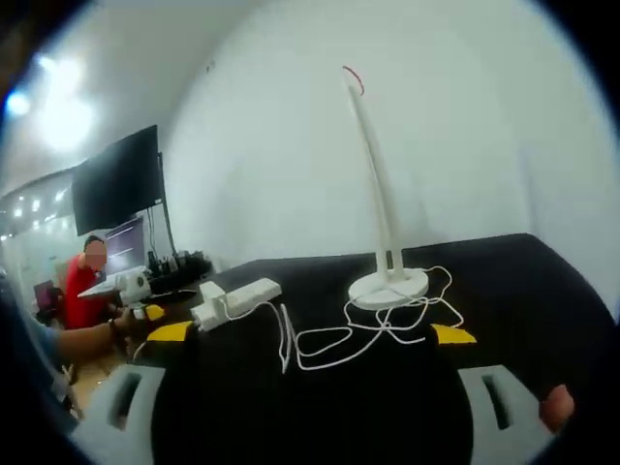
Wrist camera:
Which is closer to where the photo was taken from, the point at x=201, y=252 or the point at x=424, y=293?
the point at x=424, y=293
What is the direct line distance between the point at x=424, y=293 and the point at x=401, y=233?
343 mm
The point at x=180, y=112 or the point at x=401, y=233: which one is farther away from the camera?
the point at x=180, y=112
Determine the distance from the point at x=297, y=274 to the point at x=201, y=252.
1197 mm
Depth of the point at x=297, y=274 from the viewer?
601 mm
